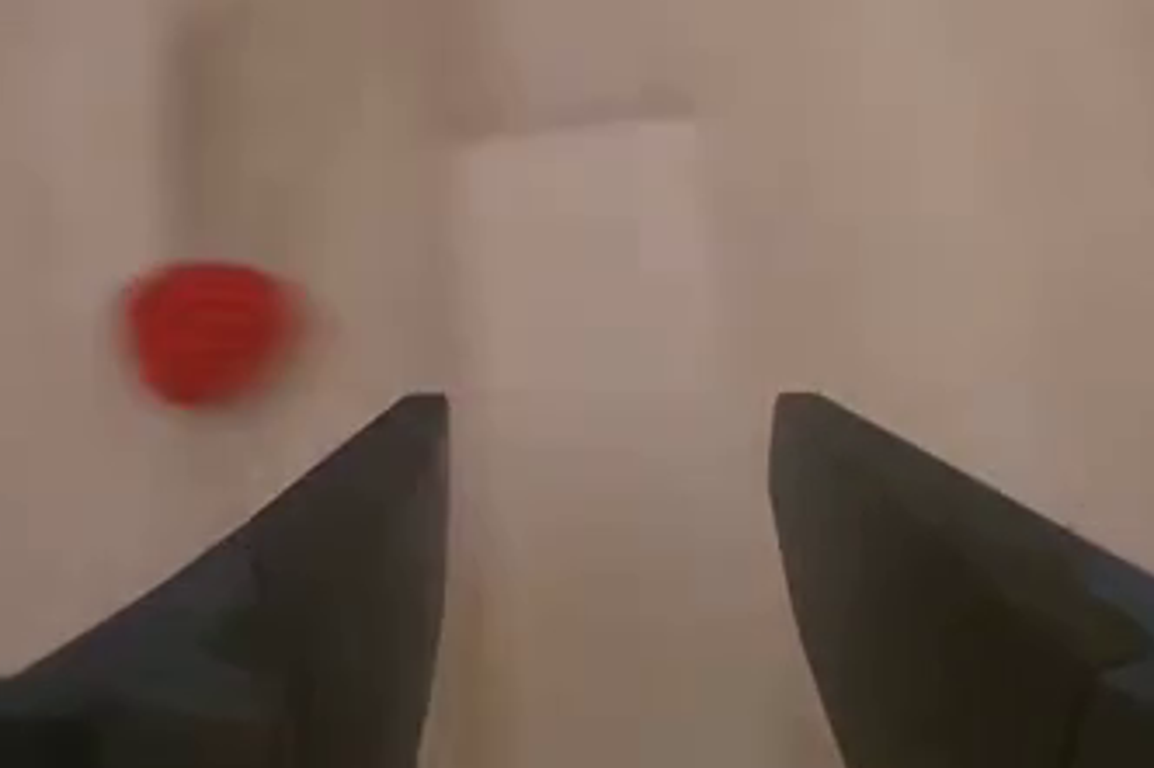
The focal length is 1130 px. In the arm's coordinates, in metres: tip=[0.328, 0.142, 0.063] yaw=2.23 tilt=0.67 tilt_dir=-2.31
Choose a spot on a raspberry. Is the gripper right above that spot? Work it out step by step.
Raspberry: at (210, 338)
Spot straight below the gripper: (649, 492)
Offset right in the picture ~ -0.066 m
Offset up in the picture ~ 0.022 m
Picture right, in the arm's axes = (cos(yaw), sin(yaw)) = (cos(2.23), sin(2.23)) = (-0.612, 0.790)
Picture up, in the arm's axes = (-sin(yaw), cos(yaw)) = (-0.790, -0.612)
Move = offset right * picture right + offset up * picture up = -0.066 * (-0.612, 0.790) + 0.022 * (-0.790, -0.612) = (0.023, -0.066) m
New position = tip + move = (0.328, 0.142) + (0.023, -0.066) = (0.351, 0.076) m
Length of the move = sqrt(0.023**2 + (-0.066)**2) = 0.070 m
Lined up (within 0.02 m)? 0.070 >= 0.02, so no
